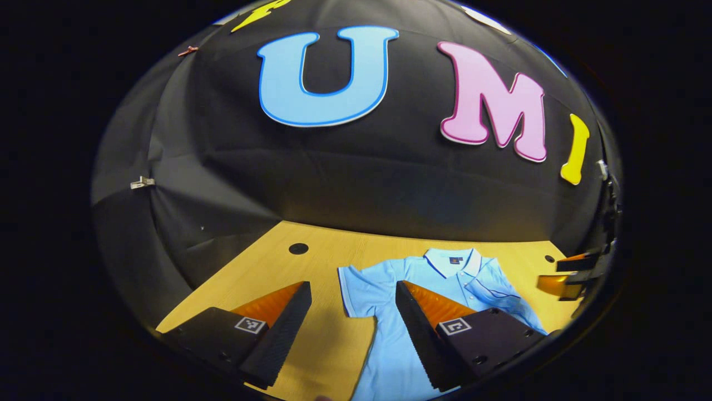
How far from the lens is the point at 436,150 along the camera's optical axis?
0.32 m

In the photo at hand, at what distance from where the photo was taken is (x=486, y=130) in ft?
0.89

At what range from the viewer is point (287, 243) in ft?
1.46

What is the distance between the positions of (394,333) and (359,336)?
5.4 cm

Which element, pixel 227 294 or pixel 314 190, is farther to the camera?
pixel 314 190

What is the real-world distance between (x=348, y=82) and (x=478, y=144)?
11.55 inches

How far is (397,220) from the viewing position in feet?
1.49

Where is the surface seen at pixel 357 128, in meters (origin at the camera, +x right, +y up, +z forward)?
(-0.005, 0.164, 0.318)

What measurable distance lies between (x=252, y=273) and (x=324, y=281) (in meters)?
0.16

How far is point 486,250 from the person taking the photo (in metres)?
0.41

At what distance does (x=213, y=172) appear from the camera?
1.322 feet

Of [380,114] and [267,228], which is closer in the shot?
[380,114]

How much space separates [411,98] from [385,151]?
0.14 metres

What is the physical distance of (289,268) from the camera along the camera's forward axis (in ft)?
1.15

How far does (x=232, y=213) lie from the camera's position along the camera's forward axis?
1.537ft

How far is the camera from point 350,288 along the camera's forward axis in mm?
312

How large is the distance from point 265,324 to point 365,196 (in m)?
0.37

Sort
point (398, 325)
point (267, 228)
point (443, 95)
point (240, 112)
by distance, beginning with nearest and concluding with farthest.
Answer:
point (398, 325) < point (443, 95) < point (240, 112) < point (267, 228)

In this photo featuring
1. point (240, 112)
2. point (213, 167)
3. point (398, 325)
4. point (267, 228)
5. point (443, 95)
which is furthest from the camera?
point (267, 228)

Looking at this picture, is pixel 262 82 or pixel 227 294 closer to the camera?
pixel 227 294

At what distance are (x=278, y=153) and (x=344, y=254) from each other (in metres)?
0.31

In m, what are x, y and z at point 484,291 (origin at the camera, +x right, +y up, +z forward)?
(0.255, -0.201, 0.257)

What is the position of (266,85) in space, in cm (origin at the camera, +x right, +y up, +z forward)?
(-20.5, 29.7, 27.0)
